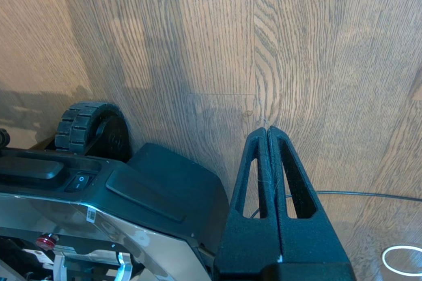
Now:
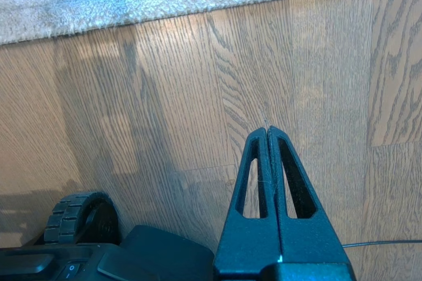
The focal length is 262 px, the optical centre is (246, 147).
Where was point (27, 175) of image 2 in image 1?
[35, 74]
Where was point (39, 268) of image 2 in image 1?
[50, 175]
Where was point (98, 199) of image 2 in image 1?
[108, 111]
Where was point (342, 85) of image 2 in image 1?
[402, 19]
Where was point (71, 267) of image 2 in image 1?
[81, 178]
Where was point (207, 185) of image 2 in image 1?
[222, 112]
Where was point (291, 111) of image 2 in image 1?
[332, 44]
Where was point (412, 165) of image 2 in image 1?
out of view
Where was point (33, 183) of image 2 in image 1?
[42, 84]
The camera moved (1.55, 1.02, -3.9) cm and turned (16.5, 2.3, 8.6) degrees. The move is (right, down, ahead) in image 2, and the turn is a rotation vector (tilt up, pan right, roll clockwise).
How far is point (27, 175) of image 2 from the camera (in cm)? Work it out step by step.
In image 1: (35, 74)
Lens distortion: small
With the camera's turn undone = (35, 74) rotated by (-16.5, -2.3, -8.6) degrees = (19, 183)
Disparity in x = 19 − 27 = -8 px, too small to triangulate
Depth by eye ≈ 52.4 cm
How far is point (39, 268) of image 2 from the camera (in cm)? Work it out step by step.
In image 1: (50, 175)
Lens distortion: small
With the camera's turn undone = (50, 175) rotated by (-16.5, -2.3, -8.6) degrees = (26, 293)
Disparity in y = 293 − 268 = 25 px
Pixels from centre = 293 − 147 = 146 px
Depth = (focal length × move down − pixels from centre × move ahead) ÷ disparity = (262 × 1.02 − 146 × (-3.9)) ÷ 25 = (267.24 − (-569.4)) ÷ 25 = 836.64 ÷ 25 = 33.5 cm
